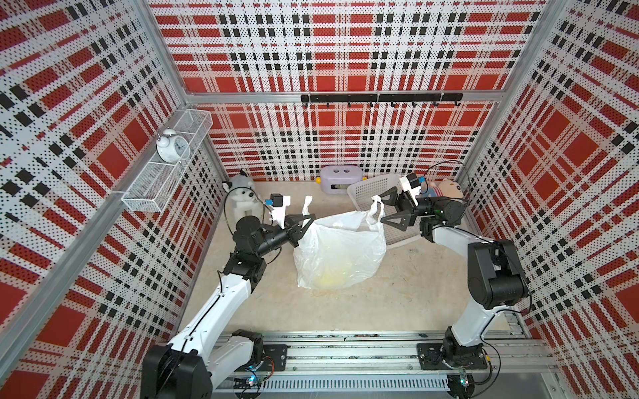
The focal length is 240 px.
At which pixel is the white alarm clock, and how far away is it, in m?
(171, 147), 0.709 m
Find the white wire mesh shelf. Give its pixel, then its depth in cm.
(174, 152), 71.2 cm
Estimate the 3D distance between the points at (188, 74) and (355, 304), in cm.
100.2
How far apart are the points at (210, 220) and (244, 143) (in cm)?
38.5
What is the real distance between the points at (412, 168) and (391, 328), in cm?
76.5
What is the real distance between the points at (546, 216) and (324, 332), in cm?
80.5
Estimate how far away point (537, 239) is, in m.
0.80
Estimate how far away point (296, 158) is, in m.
1.18
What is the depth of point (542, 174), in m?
0.78
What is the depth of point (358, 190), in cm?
110.1
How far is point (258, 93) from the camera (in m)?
0.92
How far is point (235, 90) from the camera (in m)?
0.90
